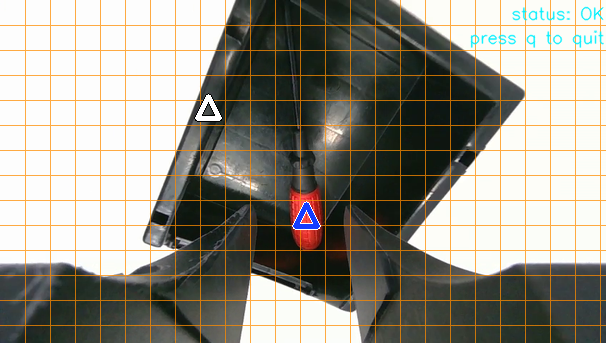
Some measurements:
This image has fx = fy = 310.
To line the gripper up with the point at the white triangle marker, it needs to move 3.6cm to the left.
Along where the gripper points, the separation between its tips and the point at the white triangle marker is 1.5cm.
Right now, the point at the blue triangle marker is 5.8cm from the gripper tips.
